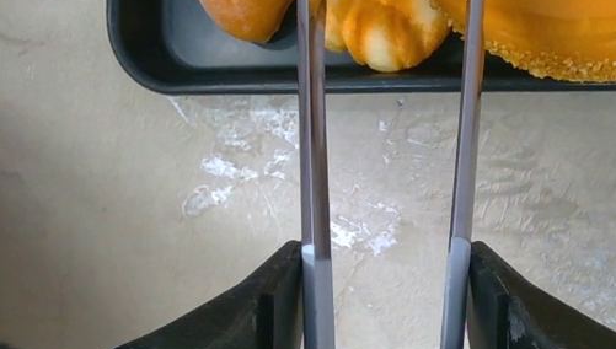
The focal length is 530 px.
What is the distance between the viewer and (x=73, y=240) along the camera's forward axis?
330mm

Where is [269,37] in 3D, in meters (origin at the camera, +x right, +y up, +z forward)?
(-0.017, 0.067, 0.267)

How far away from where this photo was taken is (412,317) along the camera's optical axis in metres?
0.250

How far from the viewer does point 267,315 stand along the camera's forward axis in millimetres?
101

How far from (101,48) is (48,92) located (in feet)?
0.146

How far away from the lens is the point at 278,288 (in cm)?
10.9

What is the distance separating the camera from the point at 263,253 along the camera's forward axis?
11.06 inches

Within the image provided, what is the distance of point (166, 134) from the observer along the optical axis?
0.302 m

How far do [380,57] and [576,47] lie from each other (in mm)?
86

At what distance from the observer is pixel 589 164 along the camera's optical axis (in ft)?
0.707

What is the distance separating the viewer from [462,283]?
0.442 feet

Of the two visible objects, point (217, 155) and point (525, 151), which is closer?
point (525, 151)

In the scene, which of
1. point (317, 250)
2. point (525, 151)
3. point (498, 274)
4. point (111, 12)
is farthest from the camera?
point (111, 12)

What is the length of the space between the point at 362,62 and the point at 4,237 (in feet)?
0.828

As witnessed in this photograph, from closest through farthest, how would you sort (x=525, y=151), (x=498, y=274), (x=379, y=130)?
(x=498, y=274) → (x=525, y=151) → (x=379, y=130)

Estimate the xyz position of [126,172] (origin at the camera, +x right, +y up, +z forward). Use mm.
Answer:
(-99, 1, 314)

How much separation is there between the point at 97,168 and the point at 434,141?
0.193 m

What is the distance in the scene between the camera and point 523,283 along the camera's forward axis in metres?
0.103

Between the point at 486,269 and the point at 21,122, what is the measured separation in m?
0.312

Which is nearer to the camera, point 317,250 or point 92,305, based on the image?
point 317,250

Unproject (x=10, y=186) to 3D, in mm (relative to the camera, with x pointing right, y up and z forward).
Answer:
(-176, -8, 348)

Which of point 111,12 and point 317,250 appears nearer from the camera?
point 317,250

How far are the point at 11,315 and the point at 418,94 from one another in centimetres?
28.3
